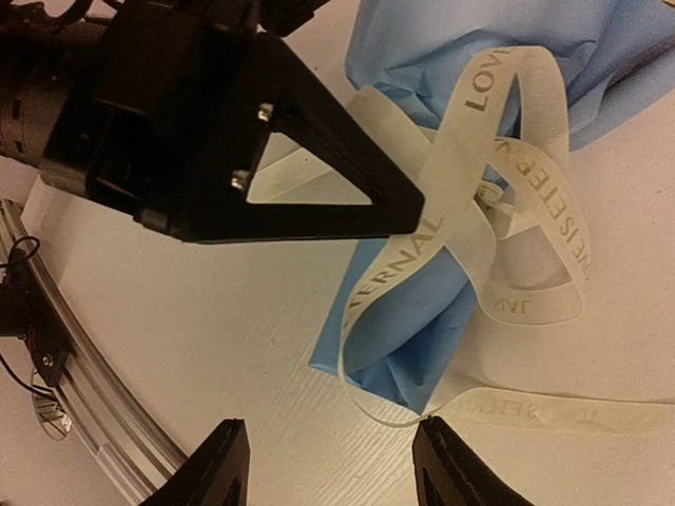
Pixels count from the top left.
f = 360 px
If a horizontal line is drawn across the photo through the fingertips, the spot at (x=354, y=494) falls below it.
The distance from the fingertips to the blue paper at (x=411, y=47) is 166 mm.
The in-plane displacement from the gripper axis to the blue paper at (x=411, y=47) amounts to 38 mm to the right and 108 mm up.
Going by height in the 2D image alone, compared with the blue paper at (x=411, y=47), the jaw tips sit lower.
